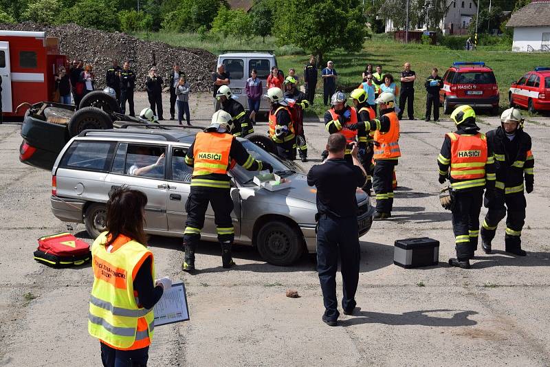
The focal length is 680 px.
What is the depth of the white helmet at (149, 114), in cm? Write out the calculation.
Edge pixels: (139, 117), (156, 117)
Actual size ≈ 32.2 cm
Size in the image = 156 − 139 = 17 px
Depth = focal length × actual size ÷ size in the image = 680 × 32.2 ÷ 17 = 1288.0 cm
